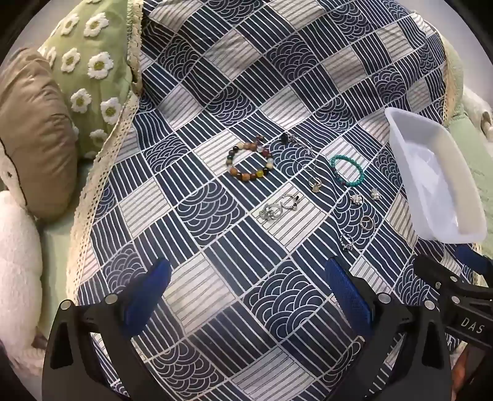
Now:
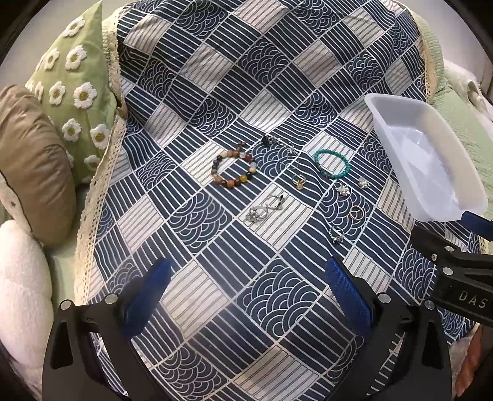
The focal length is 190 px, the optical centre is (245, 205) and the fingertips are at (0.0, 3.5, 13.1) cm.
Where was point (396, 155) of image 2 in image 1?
[410, 171]
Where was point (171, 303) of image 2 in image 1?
[173, 296]
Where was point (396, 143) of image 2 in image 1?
[410, 160]
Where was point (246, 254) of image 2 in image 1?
[257, 252]
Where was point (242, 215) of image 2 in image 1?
[255, 211]
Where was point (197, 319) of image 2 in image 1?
[199, 315]
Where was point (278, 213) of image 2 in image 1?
[292, 214]
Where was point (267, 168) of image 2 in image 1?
[284, 166]
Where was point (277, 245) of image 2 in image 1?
[289, 246]
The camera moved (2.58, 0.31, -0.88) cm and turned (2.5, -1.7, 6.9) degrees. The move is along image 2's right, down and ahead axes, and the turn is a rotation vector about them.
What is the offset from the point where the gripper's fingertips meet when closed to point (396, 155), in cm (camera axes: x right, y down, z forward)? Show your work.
Same point in image 1: (410, 171)
Lens distortion: too large to triangulate
Depth ≈ 20.0 cm
Right of the camera ≈ 21.4 cm
Down from the camera ≈ -7.2 cm
Offset = (right, down, depth) − fingertips = (21.4, -7.2, 20.0) − (0.0, 3.5, 13.1) = (21.4, -10.7, 6.9) cm
Is that point where the fingertips would close? no
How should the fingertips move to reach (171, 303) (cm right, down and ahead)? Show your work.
Same point in image 1: (173, 296)
Lens distortion: too large to triangulate
Depth ≈ 19.9 cm
Right of the camera ≈ -9.1 cm
Down from the camera ≈ 12.1 cm
Offset = (right, down, depth) − fingertips = (-9.1, 12.1, 19.9) − (0.0, 3.5, 13.1) = (-9.1, 8.6, 6.8) cm
Is that point where the fingertips would close? no
